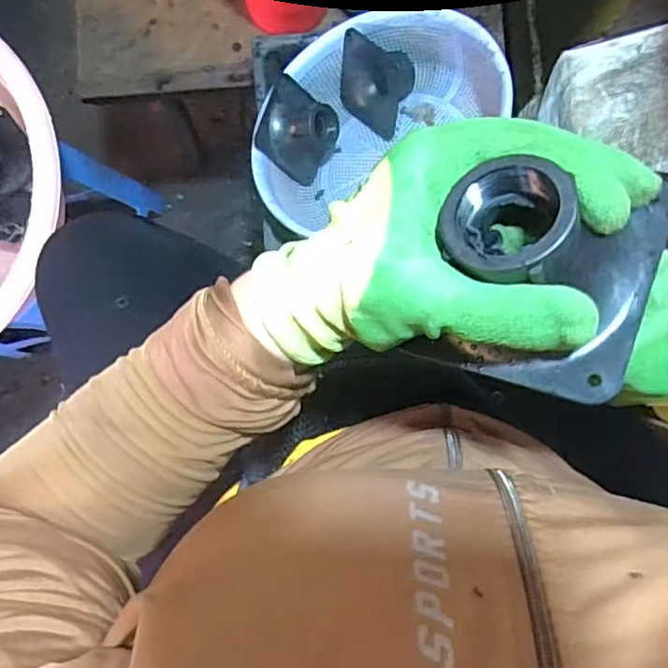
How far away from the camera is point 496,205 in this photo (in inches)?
8.65

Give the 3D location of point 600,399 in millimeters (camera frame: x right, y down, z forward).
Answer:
(95, 23, 208)

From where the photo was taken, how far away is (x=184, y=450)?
270 millimetres

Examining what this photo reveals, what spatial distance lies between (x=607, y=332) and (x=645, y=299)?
0.74 inches

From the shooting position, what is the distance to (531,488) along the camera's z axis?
22.9 cm

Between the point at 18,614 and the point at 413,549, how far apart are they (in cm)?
14.1

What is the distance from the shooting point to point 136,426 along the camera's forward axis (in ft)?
0.875

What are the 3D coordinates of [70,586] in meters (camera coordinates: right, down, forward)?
(-0.104, 0.099, 0.230)

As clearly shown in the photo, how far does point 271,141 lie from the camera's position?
2.072ft

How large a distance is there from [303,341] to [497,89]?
424mm

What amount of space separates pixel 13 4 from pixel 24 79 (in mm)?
913

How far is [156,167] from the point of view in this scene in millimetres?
1153

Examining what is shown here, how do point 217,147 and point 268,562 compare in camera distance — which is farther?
point 217,147

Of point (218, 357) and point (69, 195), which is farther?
point (69, 195)

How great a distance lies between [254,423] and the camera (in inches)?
10.68

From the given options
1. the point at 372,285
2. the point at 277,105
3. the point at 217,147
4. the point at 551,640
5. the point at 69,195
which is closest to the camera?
the point at 551,640

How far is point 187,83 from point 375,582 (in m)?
0.708

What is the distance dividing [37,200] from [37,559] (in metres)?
0.464

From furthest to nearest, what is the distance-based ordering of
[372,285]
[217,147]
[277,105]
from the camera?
1. [217,147]
2. [277,105]
3. [372,285]

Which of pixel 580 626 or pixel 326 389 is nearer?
pixel 580 626

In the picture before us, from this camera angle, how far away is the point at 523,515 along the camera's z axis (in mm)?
211

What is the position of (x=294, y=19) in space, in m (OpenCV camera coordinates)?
(-0.051, -0.400, 0.744)

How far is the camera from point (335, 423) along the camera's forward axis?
40.5 cm
